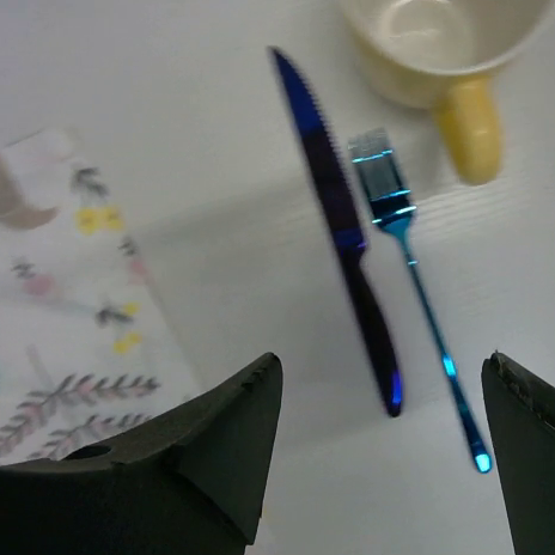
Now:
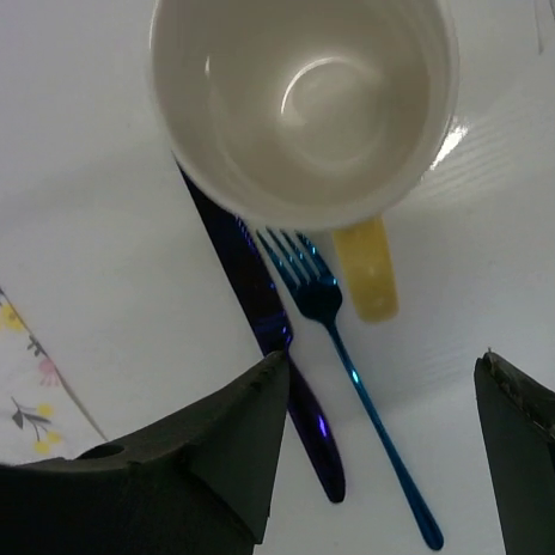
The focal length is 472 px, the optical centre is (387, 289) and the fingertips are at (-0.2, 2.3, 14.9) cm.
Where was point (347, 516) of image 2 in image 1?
[403, 428]
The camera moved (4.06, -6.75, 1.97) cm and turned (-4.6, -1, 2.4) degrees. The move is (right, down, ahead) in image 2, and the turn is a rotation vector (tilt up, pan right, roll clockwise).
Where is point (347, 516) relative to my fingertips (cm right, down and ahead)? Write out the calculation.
Same point in image 1: (403, 428)
Lens distortion: small
Without the rotation = (403, 428) rotated by (4.6, 1, -2.4) degrees = (416, 387)
Disparity in y = 387 - 516 = -129 px
Pixels from centre = 387 - 289 = 98 px
Depth = (focal length * move down - pixels from centre * move ahead) / disparity = (472 * (-6.75) - 98 * 1.97) / (-129) = (-3186 - 193.06) / (-129) = -3379.06 / (-129) = 26.2 cm
Right of the camera = (x - centre x) * depth / focal length = (347 - 387) * 26.2 / 472 = -2.2 cm
Down from the camera = (y - centre y) * depth / focal length = (516 - 289) * 26.2 / 472 = 12.6 cm
From the fingertips = (right, down, depth) - fingertips = (-2.2, 12.6, 26.2) - (-0.2, 2.3, 14.9) = (-2.0, 10.3, 11.3) cm
Would the fingertips close on that exact spot? no
